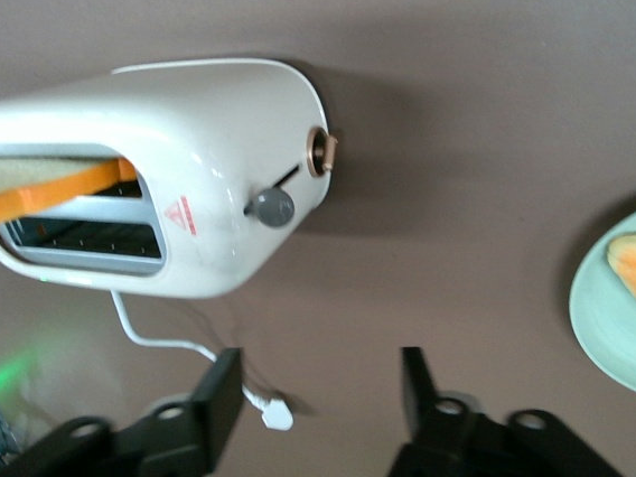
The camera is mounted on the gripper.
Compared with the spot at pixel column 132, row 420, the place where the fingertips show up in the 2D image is higher.
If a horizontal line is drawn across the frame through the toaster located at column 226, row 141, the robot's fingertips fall below it.
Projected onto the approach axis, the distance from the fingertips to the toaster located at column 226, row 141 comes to 0.089 m.
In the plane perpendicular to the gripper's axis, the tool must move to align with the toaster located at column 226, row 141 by 0.059 m to the left and 0.079 m up.
